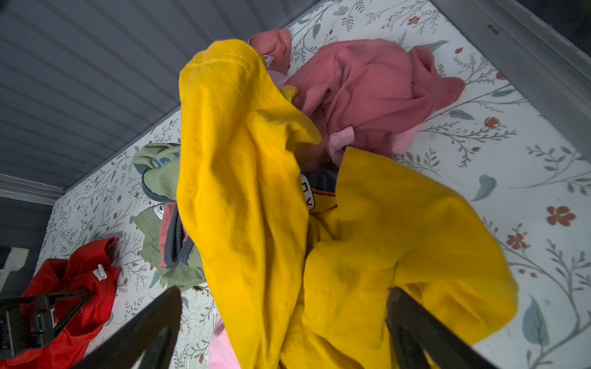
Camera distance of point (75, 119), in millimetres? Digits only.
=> 525
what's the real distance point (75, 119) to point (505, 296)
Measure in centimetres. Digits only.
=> 80.8
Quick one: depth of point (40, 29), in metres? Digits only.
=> 0.364
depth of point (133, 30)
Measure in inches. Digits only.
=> 15.6
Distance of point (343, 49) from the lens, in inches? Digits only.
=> 9.8
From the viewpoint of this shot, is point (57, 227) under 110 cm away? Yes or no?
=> yes
